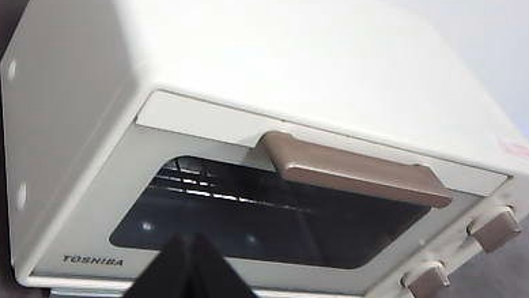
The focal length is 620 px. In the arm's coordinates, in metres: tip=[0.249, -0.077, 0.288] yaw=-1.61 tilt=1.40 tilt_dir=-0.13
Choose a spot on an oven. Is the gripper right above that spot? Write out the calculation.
Oven: pixel (222, 34)
Spot straight below the gripper: below the picture
Error right in the picture ≈ 0.043 m
Error up in the picture ≈ 0.228 m
Picture right, in the arm's axes = (cos(yaw), sin(yaw)) = (cos(-1.61), sin(-1.61)) = (-0.039, -0.999)
Picture up, in the arm's axes = (-sin(yaw), cos(yaw)) = (0.999, -0.039)
Move = error right × picture right + error up × picture up = 0.043 × (-0.039, -0.999) + 0.228 × (0.999, -0.039) = (0.226, -0.052) m
Target = tip + move = (0.249, -0.077) + (0.226, -0.052) = (0.475, -0.129) m
Length of the move = √(0.226² + (-0.052)²) = 0.232 m
Lined up (within 0.02 m)? 0.232 ≥ 0.02, so no
